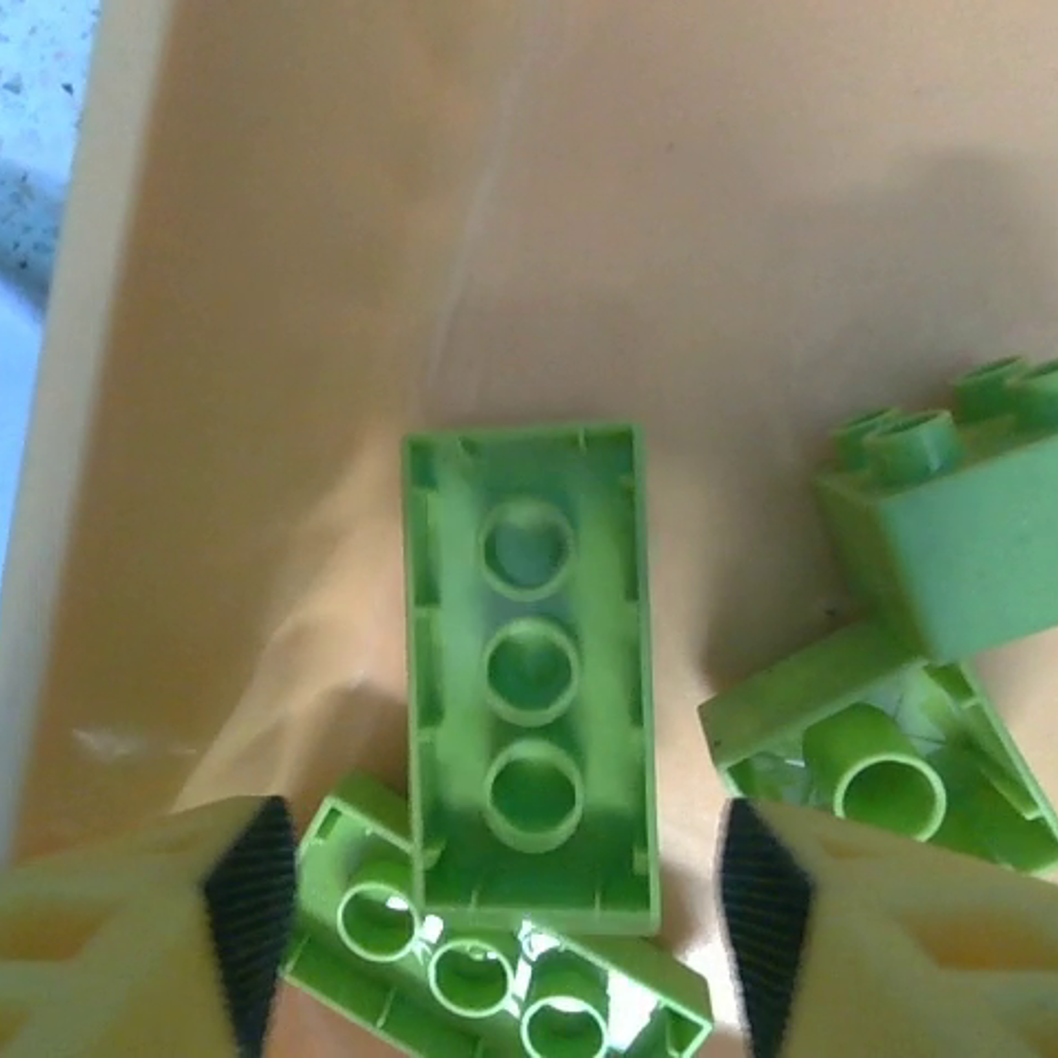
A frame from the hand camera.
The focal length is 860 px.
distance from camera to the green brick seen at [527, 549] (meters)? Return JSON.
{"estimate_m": 0.106}
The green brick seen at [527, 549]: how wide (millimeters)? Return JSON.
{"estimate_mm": 29}
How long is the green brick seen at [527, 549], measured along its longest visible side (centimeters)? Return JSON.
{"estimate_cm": 6.1}
